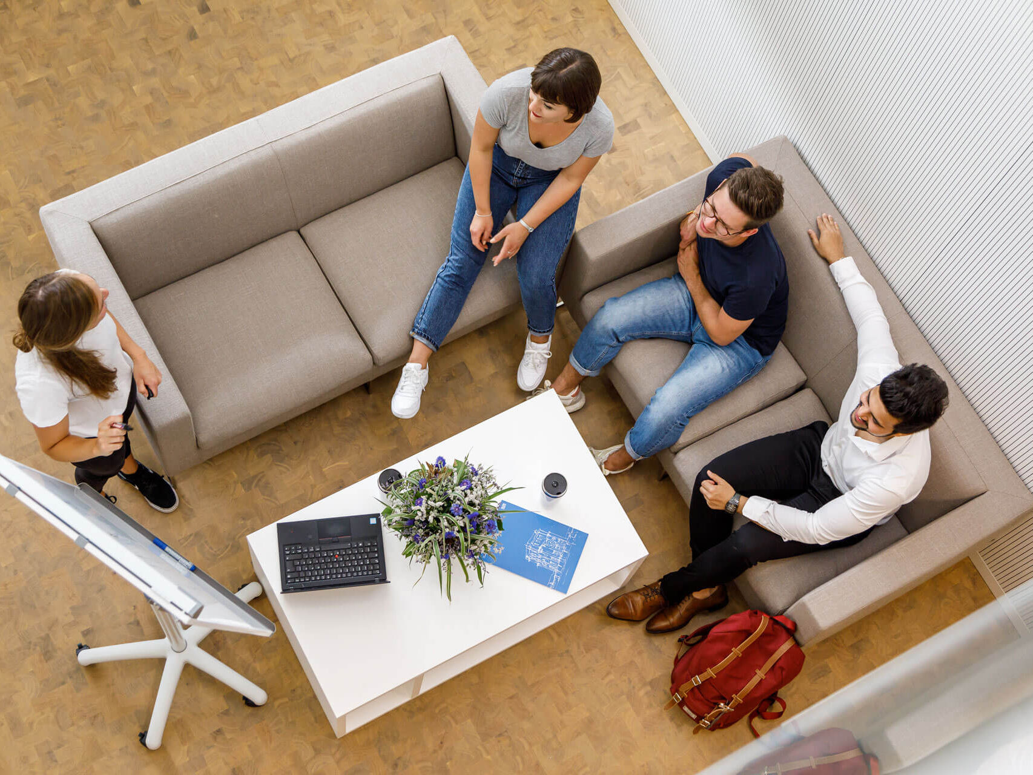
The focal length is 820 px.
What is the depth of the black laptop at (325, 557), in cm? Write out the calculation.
Opposite edges: (279, 558), (383, 547)
True size ≈ 27.3 cm
Size in the image = √((383 - 279)² + (558 - 547)²) = 105 px
Distance = focal length · true size / size in the image = 820 · 27.3 / 105 = 213.2 cm
